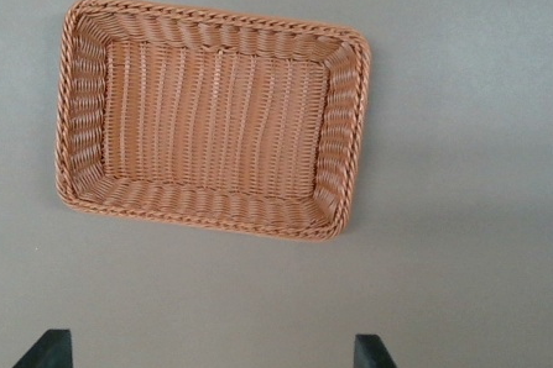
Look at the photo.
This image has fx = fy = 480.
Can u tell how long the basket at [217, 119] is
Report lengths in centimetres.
34.4 centimetres.

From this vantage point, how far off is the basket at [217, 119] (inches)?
23.6 inches.

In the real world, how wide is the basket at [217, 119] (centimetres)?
24.2 centimetres.

